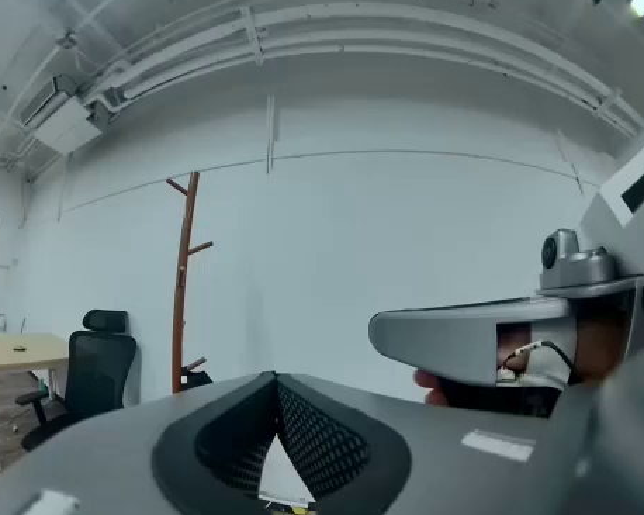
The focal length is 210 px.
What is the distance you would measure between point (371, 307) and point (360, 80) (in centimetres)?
168.1

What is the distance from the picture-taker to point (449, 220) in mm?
1172

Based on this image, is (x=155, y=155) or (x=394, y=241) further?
(x=155, y=155)

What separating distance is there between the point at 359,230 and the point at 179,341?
39.00 inches

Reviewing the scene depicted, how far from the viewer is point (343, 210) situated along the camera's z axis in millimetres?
1194

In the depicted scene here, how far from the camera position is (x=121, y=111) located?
57.32 inches

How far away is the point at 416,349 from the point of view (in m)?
0.097

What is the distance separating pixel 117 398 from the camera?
74.0cm

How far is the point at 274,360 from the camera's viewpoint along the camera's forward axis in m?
1.013

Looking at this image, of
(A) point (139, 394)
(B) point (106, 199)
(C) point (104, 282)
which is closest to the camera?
(A) point (139, 394)

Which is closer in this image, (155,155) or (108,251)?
(108,251)

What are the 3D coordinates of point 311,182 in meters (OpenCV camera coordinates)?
(-0.054, -0.449, 1.240)

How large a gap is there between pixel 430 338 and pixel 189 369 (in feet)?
2.376

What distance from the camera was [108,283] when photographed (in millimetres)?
1118

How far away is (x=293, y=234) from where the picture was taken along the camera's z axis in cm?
116.9

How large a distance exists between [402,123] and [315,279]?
120.9cm

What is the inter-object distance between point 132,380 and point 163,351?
0.406 metres

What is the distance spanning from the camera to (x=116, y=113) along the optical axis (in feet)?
4.345

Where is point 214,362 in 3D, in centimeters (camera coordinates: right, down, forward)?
(-58.9, 59.6, 100.6)

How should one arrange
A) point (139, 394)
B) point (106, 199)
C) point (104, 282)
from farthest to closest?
1. point (106, 199)
2. point (104, 282)
3. point (139, 394)

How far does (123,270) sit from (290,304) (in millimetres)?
1300

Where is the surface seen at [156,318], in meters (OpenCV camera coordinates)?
(-1.043, 0.390, 1.061)

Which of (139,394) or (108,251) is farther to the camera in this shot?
(108,251)
